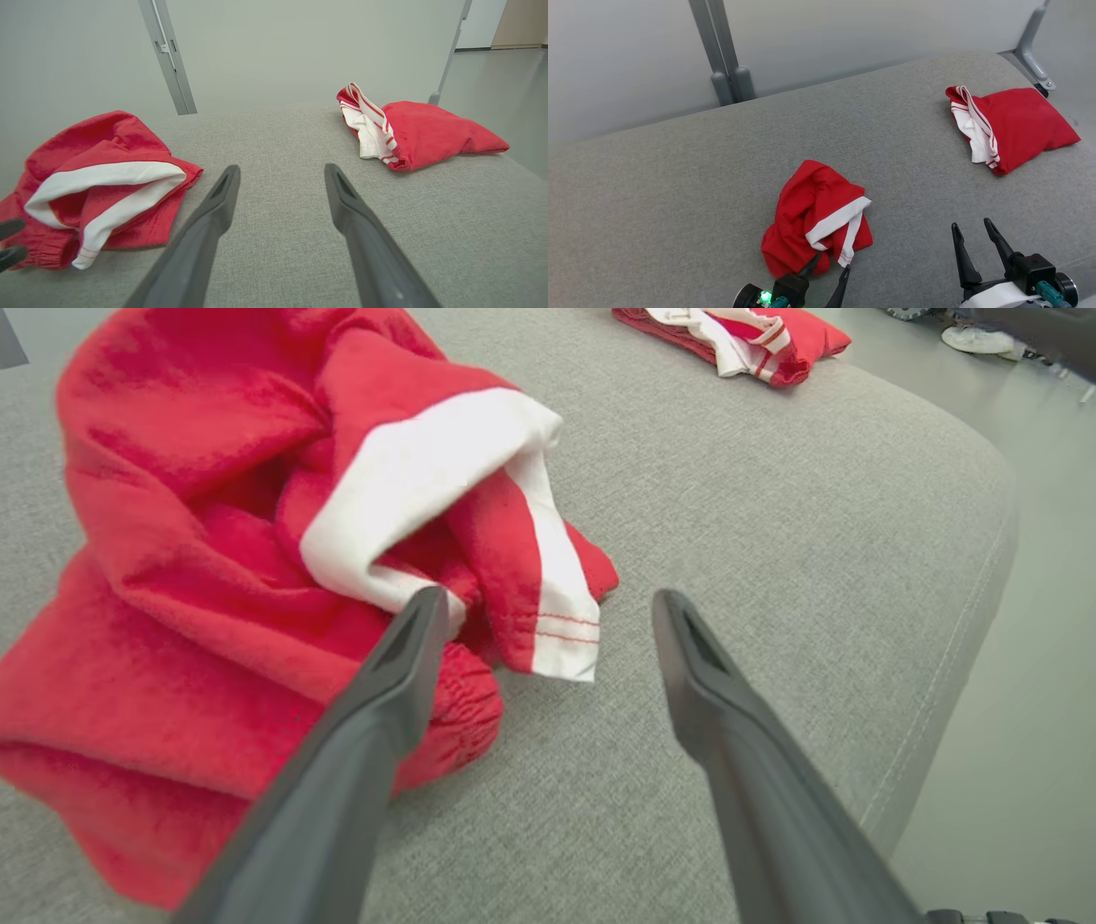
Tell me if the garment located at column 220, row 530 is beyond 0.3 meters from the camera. No.
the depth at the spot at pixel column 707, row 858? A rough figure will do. 0.15 meters.
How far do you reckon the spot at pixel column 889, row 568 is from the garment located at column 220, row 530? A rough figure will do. 0.29 meters.
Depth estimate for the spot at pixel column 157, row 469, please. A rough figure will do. 0.10 meters.
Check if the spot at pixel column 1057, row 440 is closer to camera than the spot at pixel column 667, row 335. No.
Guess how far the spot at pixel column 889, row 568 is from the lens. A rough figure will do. 0.26 meters.
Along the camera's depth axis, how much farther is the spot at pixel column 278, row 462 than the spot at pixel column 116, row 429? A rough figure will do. 0.03 meters.
